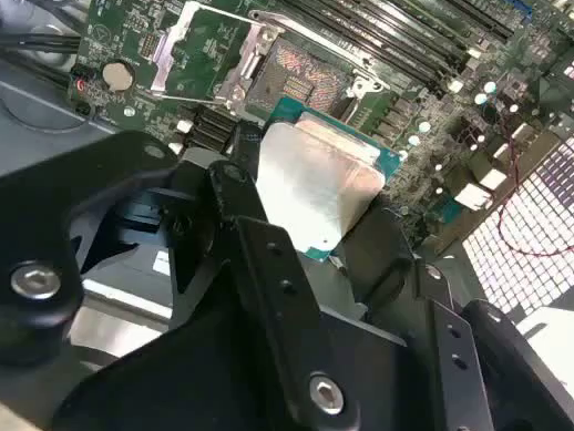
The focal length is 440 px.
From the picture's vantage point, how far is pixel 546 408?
0.091 metres

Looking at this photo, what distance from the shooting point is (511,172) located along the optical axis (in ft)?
1.038

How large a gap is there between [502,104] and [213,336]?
0.304m

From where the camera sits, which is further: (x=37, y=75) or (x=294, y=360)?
(x=37, y=75)

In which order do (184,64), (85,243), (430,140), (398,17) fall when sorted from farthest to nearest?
(430,140) → (184,64) → (398,17) → (85,243)

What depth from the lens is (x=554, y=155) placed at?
0.948ft

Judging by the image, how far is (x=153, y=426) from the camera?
5.5 cm

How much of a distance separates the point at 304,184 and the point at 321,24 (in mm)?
174

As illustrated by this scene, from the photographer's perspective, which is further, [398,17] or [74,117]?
[74,117]

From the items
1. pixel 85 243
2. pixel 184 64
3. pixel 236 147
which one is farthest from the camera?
pixel 184 64

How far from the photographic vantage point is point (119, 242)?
0.323 ft

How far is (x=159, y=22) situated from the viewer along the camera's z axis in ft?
0.915

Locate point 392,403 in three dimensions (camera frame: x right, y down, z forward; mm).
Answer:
(18, 32, 76)

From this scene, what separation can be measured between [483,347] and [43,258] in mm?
97

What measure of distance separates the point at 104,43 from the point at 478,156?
0.909ft

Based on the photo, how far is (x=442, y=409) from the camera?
2.83 inches

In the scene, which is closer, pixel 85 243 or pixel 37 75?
pixel 85 243

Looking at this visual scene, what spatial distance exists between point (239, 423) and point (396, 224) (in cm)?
8.9

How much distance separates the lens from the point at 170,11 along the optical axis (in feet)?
0.901

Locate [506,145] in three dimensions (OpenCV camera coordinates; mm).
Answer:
(157, -50, 312)

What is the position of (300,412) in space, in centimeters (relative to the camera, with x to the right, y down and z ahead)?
(0.2, 2.6, 5.8)

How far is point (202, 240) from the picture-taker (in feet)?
0.348

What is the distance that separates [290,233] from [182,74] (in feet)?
0.630
